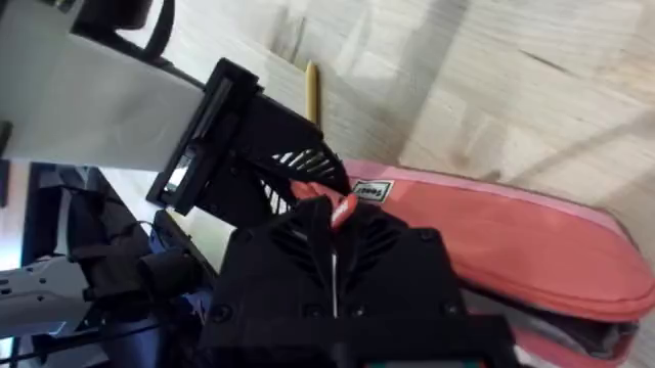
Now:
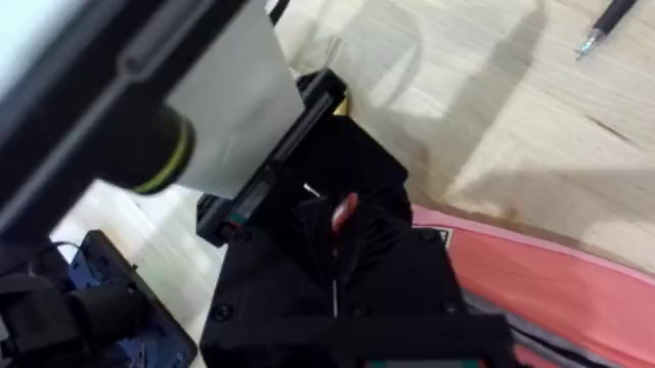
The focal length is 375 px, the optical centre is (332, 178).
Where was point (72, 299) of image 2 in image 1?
[141, 262]
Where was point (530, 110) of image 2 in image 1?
[469, 55]
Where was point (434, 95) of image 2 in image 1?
[385, 56]
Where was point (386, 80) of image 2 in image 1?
[345, 49]
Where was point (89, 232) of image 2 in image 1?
[157, 212]
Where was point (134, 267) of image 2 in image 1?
[189, 237]
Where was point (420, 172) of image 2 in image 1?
[380, 131]
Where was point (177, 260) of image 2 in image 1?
[215, 229]
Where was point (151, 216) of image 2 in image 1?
hidden
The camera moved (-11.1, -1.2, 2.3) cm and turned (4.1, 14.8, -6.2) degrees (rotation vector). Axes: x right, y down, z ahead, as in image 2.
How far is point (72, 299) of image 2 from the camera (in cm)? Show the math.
Match in image 1: (141, 262)
Lens distortion: small
Corrected for the turn = (141, 262) rotated by (-4.1, -14.8, 6.2) degrees = (-21, 279)
Parallax in x = -21 - 72 = -93 px
Pixels from centre = -21 - 332 = -353 px
Depth = (focal length * move right - pixels from centre * move ahead) / parallax = (375 * (-11.1) - (-353) * 2.3) / (-93) = (-4162.5 - (-811.9)) / (-93) = -3350.6 / (-93) = 36.0 cm
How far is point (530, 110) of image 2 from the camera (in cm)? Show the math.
Match in image 1: (469, 55)
Lens distortion: small
Corrected for the turn = (469, 55) rotated by (-4.1, -14.8, 6.2) degrees = (375, 100)
Parallax in x = 375 - 530 = -155 px
Pixels from centre = 375 - 332 = 43 px
Depth = (focal length * move right - pixels from centre * move ahead) / parallax = (375 * (-11.1) - 43 * 2.3) / (-155) = (-4162.5 - 98.9) / (-155) = -4261.4 / (-155) = 27.5 cm
